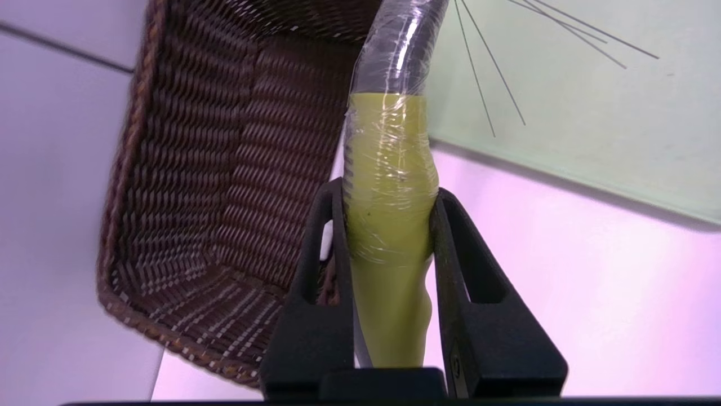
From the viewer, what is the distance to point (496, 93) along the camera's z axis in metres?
0.28

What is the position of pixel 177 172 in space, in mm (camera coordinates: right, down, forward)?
(-155, -28, 307)

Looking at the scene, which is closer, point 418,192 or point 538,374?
point 538,374

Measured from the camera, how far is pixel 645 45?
250 millimetres

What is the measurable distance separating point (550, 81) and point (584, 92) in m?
0.03

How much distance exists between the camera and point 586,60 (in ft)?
0.86

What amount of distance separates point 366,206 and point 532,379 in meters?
0.06

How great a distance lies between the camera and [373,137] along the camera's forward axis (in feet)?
0.34

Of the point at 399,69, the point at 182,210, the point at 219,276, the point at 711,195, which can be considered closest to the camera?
the point at 399,69

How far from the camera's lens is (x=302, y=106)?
0.33 m

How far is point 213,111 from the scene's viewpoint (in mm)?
320

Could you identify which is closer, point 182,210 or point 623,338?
point 623,338

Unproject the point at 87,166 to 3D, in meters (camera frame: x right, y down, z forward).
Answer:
(-0.198, -0.029, 0.261)

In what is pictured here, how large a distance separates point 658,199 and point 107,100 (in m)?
0.40

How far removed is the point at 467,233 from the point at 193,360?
0.24 meters

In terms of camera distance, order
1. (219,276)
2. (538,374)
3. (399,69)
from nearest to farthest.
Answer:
1. (538,374)
2. (399,69)
3. (219,276)

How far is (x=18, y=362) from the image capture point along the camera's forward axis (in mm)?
271

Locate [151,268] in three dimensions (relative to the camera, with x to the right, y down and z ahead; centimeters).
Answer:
(-17.9, 5.4, 31.0)

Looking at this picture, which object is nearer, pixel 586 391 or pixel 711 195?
pixel 711 195

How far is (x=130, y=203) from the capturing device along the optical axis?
281mm

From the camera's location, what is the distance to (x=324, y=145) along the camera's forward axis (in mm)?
327

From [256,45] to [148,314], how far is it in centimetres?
24.9

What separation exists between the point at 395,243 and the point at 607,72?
24.7 centimetres
